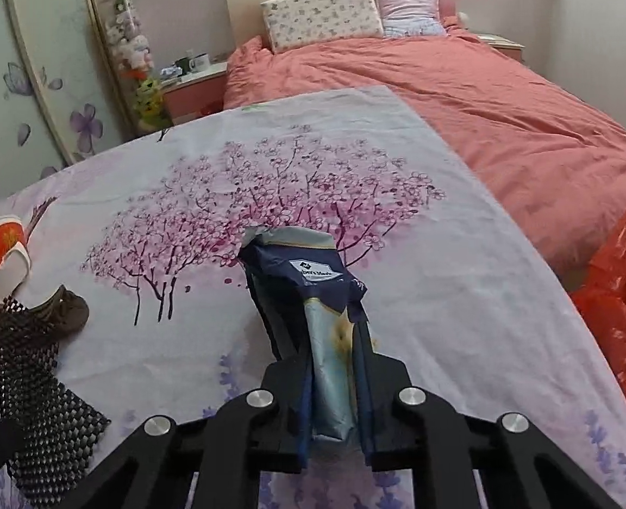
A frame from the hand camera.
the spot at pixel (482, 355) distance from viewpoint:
131mm.
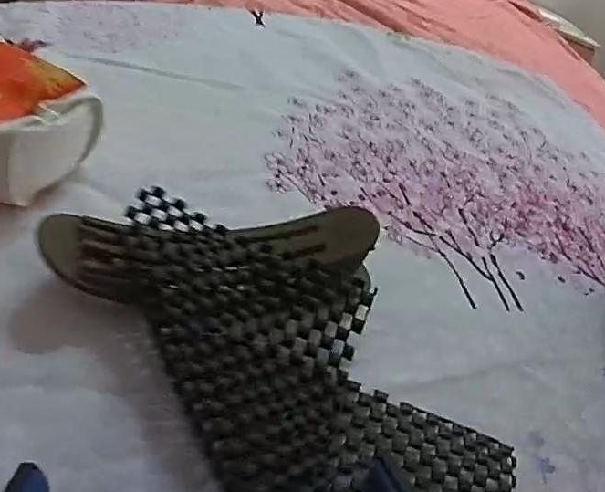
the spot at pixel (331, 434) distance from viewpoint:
139mm.
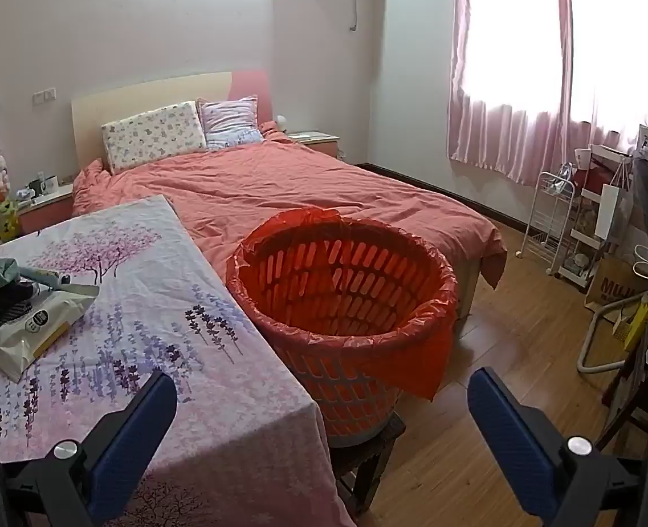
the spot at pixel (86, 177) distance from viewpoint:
1699mm.
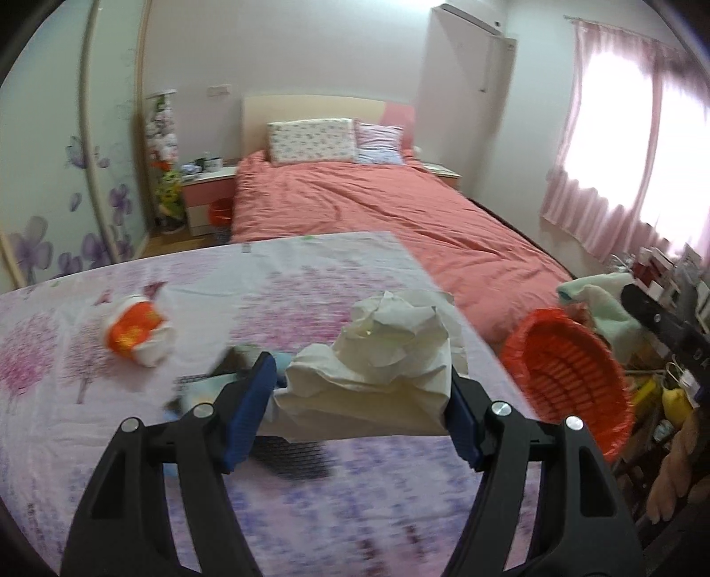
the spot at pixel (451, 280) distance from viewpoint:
869mm.
